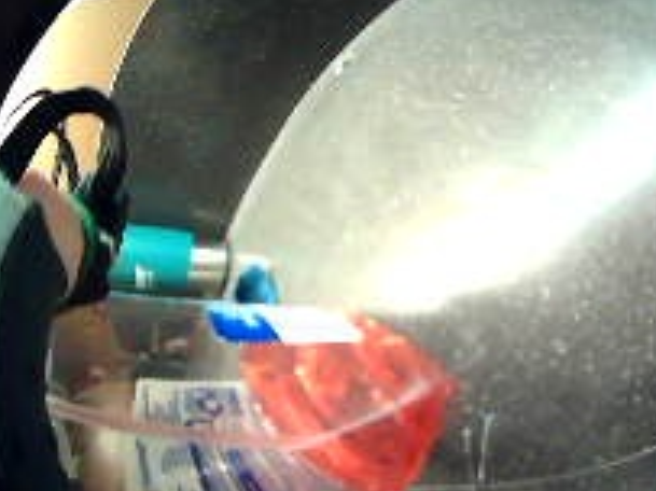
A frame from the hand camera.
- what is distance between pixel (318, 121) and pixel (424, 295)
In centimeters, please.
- About 19.2 centimeters, straight-line.
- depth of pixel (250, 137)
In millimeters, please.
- Maybe 296 millimeters.
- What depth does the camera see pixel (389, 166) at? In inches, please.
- Looks like 5.8 inches.
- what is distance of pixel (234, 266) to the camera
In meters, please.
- 0.350 meters.
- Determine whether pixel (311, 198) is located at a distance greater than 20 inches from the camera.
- No
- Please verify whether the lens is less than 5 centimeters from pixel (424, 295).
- No
